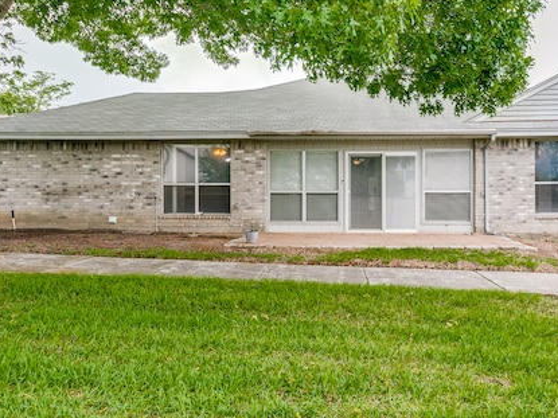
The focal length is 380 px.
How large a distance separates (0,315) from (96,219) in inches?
289

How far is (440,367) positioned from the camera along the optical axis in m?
3.03

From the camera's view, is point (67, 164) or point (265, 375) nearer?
point (265, 375)

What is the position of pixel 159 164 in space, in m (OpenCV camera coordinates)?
(-3.35, -1.28, 11.18)

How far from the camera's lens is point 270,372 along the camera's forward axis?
299 centimetres

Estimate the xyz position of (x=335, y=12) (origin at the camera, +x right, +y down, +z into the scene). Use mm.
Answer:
(629, -2130, 4002)

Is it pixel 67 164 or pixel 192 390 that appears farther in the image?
pixel 67 164

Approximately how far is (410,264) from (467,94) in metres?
3.17

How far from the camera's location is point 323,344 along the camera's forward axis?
11.4ft

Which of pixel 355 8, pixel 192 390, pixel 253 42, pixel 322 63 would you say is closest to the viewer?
pixel 192 390

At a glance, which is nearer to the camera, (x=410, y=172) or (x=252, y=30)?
(x=252, y=30)

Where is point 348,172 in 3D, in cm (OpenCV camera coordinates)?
(202, -103, 1047)

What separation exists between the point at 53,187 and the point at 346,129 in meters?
8.52

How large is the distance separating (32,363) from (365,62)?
184 inches

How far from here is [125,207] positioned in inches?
445

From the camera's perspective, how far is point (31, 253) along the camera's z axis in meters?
7.89

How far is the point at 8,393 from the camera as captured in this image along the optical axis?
2825mm

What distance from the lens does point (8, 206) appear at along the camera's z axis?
11.7 metres

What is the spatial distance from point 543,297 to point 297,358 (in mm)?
3824

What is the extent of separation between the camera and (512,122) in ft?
32.5

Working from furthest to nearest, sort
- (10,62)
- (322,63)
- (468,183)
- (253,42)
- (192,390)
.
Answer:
(10,62) → (468,183) → (253,42) → (322,63) → (192,390)

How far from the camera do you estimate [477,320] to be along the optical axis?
4043 millimetres

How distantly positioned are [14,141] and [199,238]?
621 centimetres
